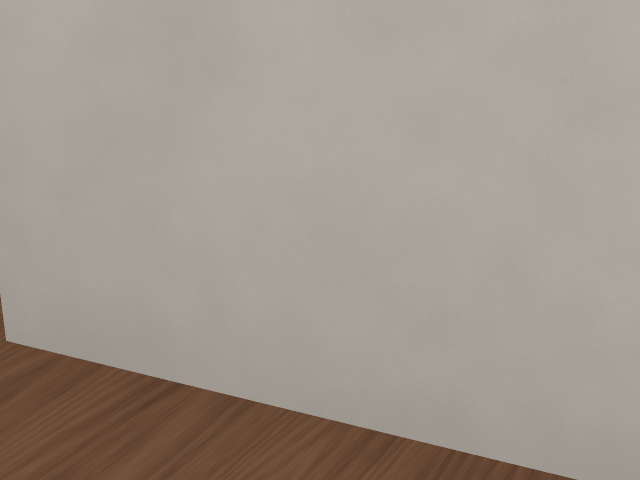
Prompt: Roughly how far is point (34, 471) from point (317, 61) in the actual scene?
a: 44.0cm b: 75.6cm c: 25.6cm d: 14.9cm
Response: d: 14.9cm

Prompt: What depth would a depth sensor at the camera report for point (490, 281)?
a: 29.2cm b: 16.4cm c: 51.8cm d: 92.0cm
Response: a: 29.2cm

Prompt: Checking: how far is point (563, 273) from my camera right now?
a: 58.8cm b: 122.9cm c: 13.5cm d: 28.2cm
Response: d: 28.2cm

